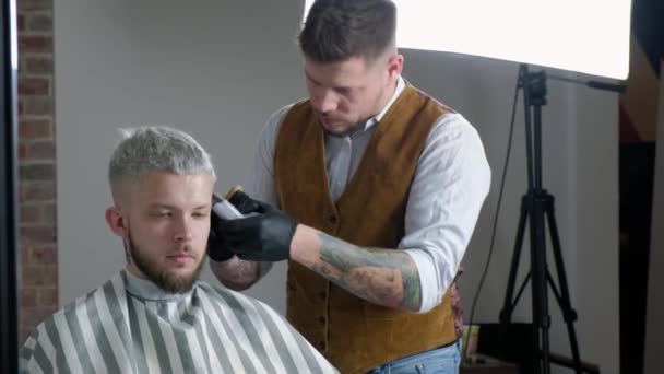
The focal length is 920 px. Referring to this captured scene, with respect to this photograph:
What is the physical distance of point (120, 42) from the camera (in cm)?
342

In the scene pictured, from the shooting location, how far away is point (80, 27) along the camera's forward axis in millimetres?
3371

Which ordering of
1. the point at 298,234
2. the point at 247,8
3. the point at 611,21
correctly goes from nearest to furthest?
the point at 298,234 < the point at 611,21 < the point at 247,8

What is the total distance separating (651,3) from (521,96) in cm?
82

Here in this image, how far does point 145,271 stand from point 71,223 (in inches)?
74.0

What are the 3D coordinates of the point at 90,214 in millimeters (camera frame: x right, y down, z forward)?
(-898, 103, 3412)

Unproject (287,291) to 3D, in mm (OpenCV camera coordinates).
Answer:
(-93, 220, 1934)

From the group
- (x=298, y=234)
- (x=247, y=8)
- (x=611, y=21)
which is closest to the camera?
(x=298, y=234)

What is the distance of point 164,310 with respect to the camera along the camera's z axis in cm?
170

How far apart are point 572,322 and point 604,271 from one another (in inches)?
13.3

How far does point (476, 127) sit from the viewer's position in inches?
155

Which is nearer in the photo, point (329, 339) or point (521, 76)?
point (329, 339)

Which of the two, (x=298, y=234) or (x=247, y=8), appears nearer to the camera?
(x=298, y=234)

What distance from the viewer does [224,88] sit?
11.5ft

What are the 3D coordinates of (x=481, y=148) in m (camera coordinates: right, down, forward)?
(0.29, -0.08, 1.80)

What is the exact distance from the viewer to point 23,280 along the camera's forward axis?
3283mm

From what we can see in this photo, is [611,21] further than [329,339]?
Yes

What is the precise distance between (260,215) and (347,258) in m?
0.19

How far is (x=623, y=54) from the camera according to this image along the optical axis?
2947mm

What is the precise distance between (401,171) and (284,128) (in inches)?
11.7

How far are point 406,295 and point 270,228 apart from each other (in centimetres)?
28

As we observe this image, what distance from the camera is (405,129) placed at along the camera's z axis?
5.93 feet

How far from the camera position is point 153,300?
5.53 feet
